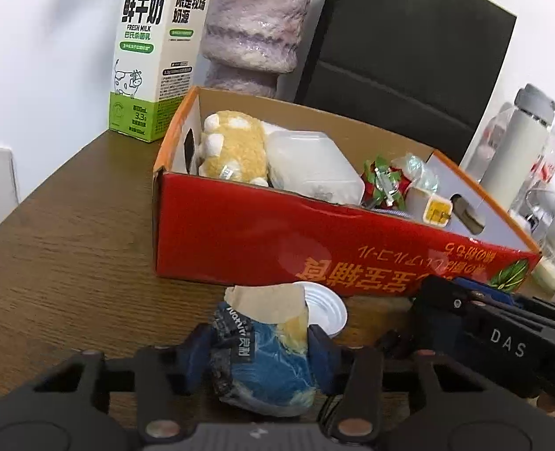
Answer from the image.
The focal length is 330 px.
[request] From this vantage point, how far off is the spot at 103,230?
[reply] That's 211 millimetres.
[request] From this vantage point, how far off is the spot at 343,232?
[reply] That's 182 millimetres.
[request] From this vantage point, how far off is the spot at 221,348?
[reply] That's 146 millimetres.
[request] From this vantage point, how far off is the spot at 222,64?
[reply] That's 391 millimetres.
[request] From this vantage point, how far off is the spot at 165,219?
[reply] That's 163 millimetres.
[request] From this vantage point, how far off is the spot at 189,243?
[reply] That's 175 millimetres.
